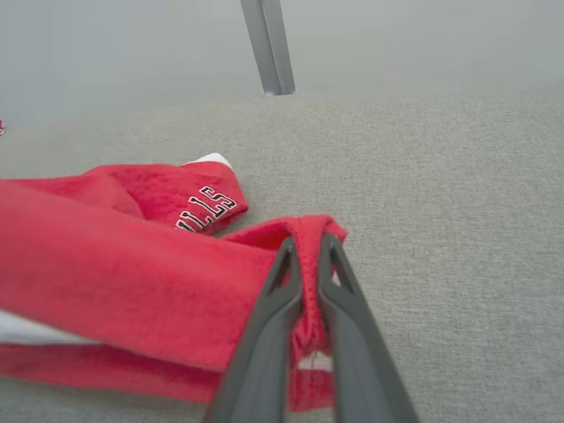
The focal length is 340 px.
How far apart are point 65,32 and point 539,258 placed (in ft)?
3.160

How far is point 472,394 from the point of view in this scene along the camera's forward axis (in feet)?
0.525

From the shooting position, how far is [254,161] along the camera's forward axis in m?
0.323

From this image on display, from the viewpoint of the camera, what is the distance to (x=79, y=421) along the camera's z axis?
19.6 cm

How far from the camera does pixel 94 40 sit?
0.764 m

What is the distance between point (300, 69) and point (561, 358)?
0.661 meters

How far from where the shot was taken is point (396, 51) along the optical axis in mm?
630

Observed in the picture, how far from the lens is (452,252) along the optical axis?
21.4cm

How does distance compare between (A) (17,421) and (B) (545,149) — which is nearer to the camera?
(A) (17,421)

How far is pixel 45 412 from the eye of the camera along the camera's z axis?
20.4 centimetres

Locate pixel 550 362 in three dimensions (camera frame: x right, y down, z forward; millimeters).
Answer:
(137, 77, 160)

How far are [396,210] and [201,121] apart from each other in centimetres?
27.3

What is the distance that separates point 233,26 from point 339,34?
0.213 metres

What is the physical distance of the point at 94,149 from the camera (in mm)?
415

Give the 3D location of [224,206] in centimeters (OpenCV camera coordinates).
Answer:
(-4.1, -0.4, 24.6)

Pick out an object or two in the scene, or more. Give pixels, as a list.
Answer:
- garment (67, 265)

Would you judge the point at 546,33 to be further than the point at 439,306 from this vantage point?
Yes

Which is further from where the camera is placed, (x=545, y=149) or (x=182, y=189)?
(x=545, y=149)
